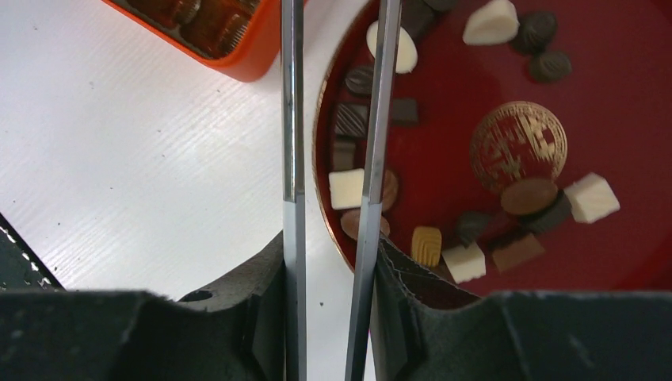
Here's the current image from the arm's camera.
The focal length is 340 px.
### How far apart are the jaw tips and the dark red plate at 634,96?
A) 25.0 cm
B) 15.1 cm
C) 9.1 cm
A) 25.0 cm

